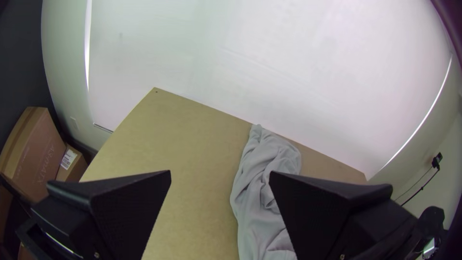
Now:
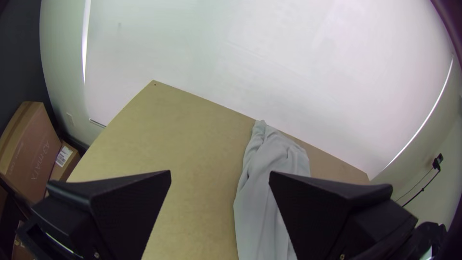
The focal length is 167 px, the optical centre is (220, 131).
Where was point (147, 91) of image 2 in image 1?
[149, 98]
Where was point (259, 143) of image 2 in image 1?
[255, 146]
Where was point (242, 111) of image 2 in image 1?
[239, 116]
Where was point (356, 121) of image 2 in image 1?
[352, 122]
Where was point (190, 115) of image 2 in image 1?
[190, 121]
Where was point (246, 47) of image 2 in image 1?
[242, 55]
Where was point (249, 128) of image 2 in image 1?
[246, 132]
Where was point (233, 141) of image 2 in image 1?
[230, 145]
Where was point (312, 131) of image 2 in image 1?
[307, 133]
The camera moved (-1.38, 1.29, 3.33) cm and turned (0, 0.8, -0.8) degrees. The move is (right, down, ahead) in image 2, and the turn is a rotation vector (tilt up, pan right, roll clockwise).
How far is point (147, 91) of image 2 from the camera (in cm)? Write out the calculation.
Same point in image 1: (149, 98)
Lens distortion: too large to triangulate
Depth ≈ 49.9 cm
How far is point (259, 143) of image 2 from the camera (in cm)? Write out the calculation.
Same point in image 1: (255, 146)
Lens distortion: small
Without the rotation = (255, 146) rotated by (0, -0.8, 0.8) degrees = (252, 146)
Disparity in x = 252 − 259 = -7 px, too small to triangulate
Depth ≈ 47.1 cm
